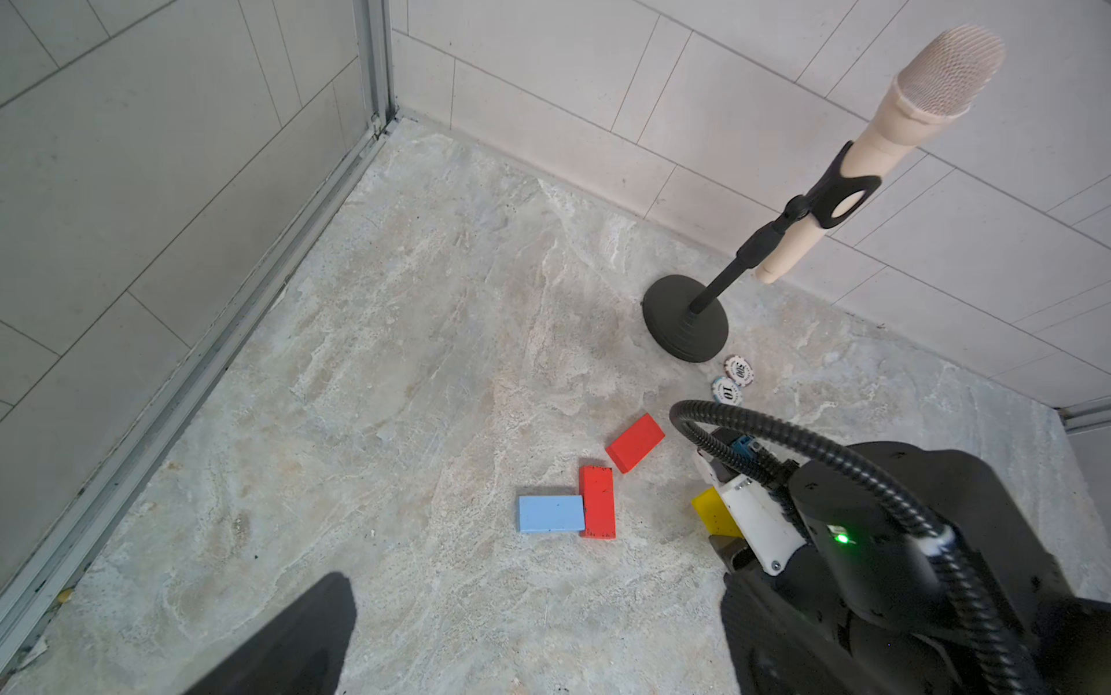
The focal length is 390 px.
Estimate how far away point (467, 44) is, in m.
0.452
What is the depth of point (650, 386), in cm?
42.9
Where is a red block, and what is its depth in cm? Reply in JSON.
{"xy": [642, 435], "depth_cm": 38.8}
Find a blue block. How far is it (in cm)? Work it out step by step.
Location: (553, 512)
Edges: (519, 514), (584, 513)
Apparent span = √((584 − 519)² + (514 − 513)²) = 65 px
Actual span ≈ 5.7 cm
Distance = focal length × actual span ÷ apparent span = 390 × 5.7 ÷ 65 = 34.2 cm
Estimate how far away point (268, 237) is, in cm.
41.0
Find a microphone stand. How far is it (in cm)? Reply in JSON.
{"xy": [684, 312], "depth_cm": 46.7}
